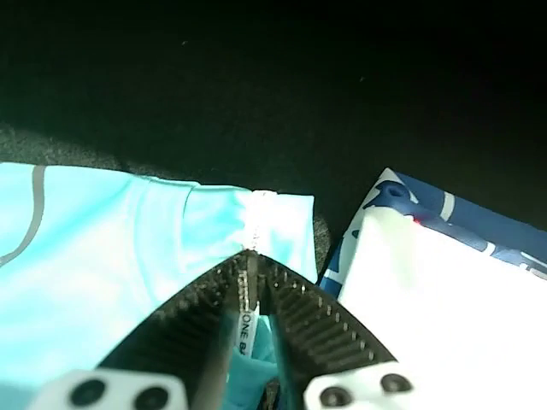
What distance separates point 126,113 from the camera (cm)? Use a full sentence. The depth of point 126,113 is 18.4 cm.
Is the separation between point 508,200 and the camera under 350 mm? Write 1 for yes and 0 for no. 1
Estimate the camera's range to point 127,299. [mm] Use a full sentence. Point 127,299 appears at a camera distance of 153 mm.
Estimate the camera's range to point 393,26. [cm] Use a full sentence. Point 393,26 sits 20.7 cm from the camera.
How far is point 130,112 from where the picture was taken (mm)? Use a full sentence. Point 130,112 sits 184 mm from the camera.
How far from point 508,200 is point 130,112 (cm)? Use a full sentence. A straight line from point 130,112 to point 508,200 would be 20.0 cm long.
